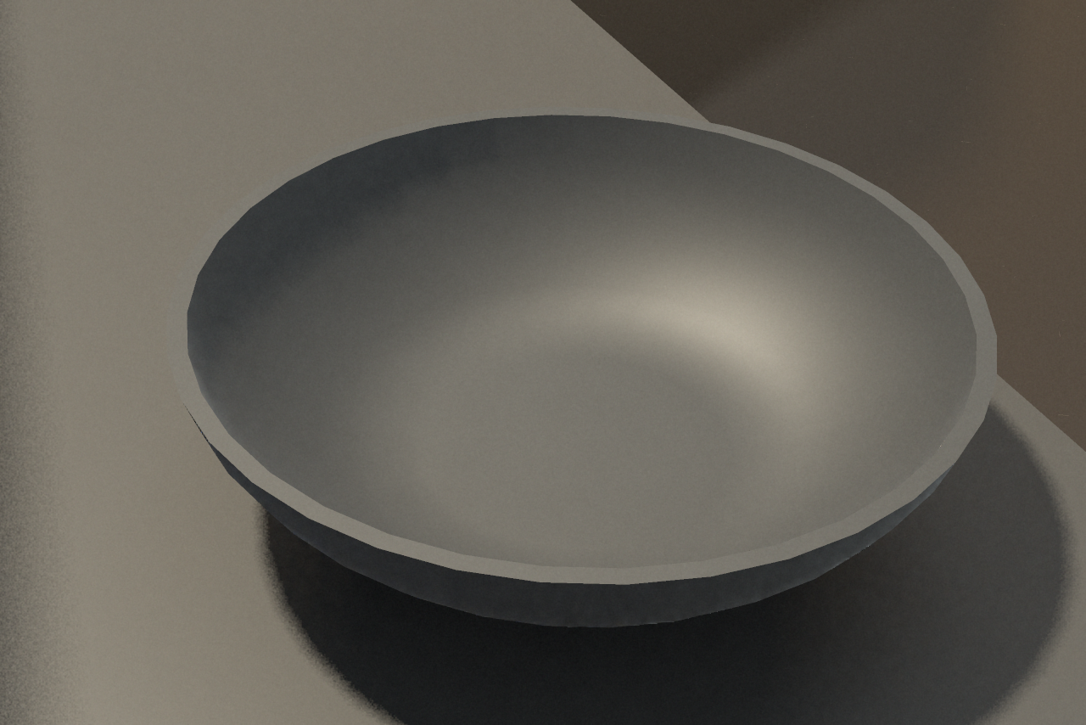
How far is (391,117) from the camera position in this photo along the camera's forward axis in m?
0.398

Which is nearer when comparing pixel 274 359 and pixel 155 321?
pixel 274 359

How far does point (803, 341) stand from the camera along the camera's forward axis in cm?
31.9

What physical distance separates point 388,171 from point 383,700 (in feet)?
0.337

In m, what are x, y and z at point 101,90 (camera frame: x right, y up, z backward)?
(-0.094, 0.058, -0.405)

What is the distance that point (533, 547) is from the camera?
11.20 inches

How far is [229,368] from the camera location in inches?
11.50

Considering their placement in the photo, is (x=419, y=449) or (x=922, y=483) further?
(x=419, y=449)

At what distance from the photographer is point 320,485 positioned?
28.7 cm

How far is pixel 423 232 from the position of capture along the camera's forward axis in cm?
33.2

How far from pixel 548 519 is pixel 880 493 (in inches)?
1.97

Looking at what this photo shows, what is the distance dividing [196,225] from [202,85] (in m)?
0.057

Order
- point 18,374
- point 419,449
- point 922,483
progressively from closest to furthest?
point 922,483 < point 419,449 < point 18,374

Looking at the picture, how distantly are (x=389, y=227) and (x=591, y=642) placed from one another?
3.55 inches

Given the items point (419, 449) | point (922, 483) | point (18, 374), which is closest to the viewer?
point (922, 483)

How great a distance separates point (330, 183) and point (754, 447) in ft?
0.276

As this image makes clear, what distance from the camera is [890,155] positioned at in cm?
218.8

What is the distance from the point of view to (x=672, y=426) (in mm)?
309

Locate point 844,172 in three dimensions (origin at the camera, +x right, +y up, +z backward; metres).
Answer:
(0.051, 0.032, -0.322)

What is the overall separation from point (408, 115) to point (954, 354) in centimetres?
15.1

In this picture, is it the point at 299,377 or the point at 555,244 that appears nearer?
the point at 299,377

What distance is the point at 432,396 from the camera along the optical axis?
0.314 meters

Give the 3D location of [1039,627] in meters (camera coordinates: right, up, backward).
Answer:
(0.073, -0.039, -0.279)
